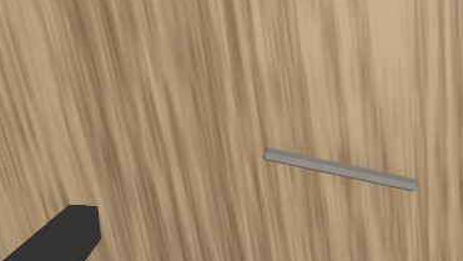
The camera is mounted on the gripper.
Relative to the claw's center line in the wrist camera, how far up or down is point <235, 246> in cm? 7.6 cm down
Lateral offset, tool tip to the driver bit @ <340, 169> in cm? 3.5 cm to the right
Robot, how far are your fingertips from point <265, 190> in cm? 11.4 cm
Current distance from fingertips to point <33, 206> in cm? 18.2 cm
How far must you still advance to be level with the driver bit @ <340, 169> in cm? 10.1 cm
What side-to-side motion aligns the claw with point <235, 246> in cm? 2.3 cm to the left
Along the viewing direction, how far away is point <235, 246> in cm? 21.9 cm
